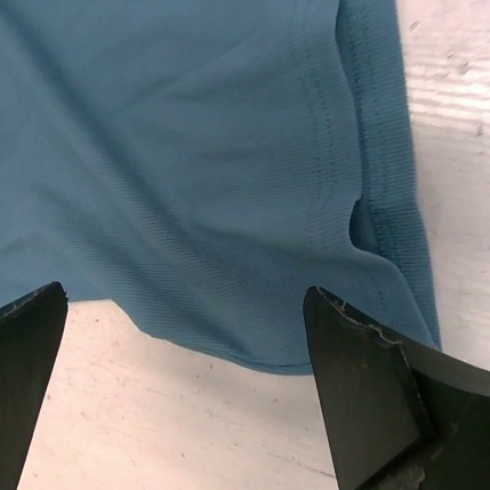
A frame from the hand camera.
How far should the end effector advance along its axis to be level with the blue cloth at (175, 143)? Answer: Approximately 8.4cm.
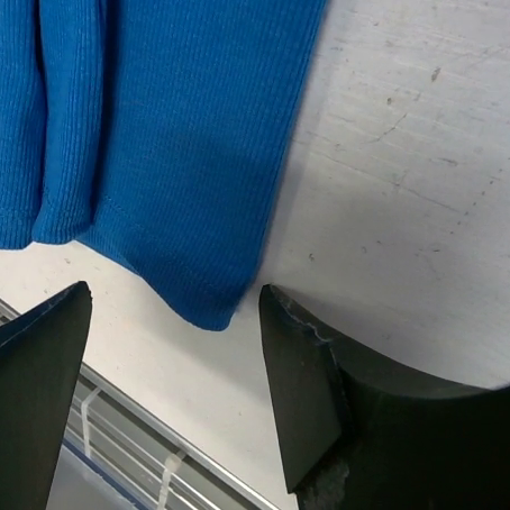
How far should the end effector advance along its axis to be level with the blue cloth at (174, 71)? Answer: Approximately 3.8cm.
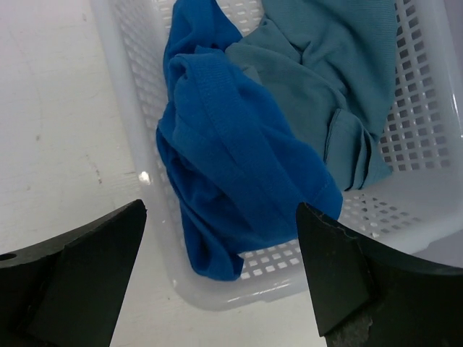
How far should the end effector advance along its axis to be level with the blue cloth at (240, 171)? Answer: Approximately 3.7cm.
